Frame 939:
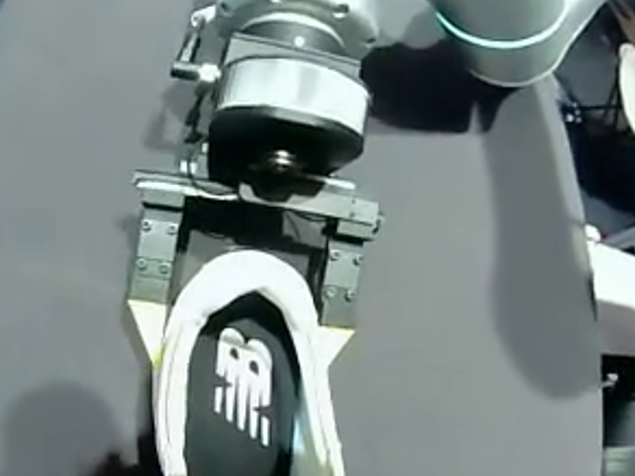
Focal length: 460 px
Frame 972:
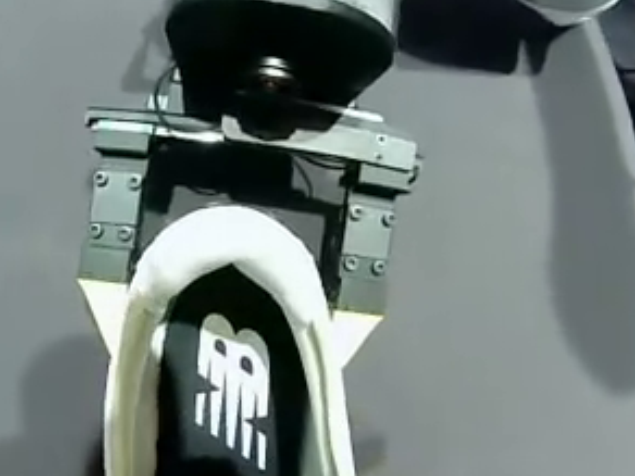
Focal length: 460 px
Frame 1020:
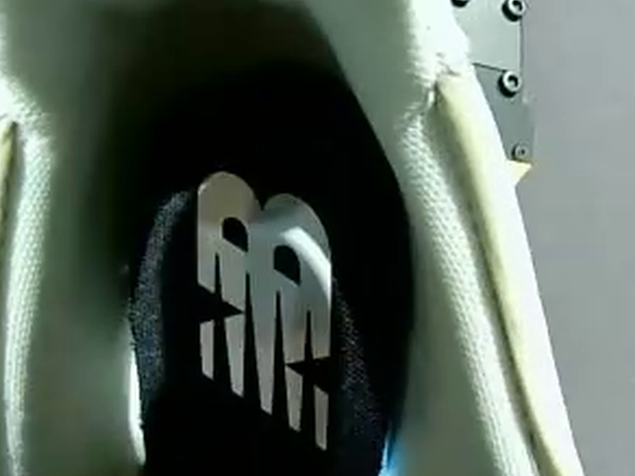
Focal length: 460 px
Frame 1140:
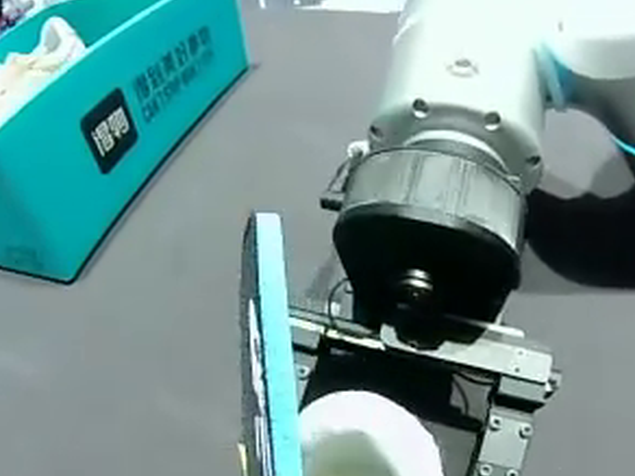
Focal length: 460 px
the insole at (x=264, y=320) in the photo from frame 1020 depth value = 10.3cm
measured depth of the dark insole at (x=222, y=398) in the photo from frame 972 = 16.7cm
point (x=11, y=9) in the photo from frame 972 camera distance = 23.7cm
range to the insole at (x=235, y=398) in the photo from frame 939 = 22.3cm
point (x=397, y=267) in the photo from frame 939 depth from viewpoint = 33.5cm
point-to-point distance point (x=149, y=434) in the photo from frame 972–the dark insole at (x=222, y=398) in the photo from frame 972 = 3.2cm
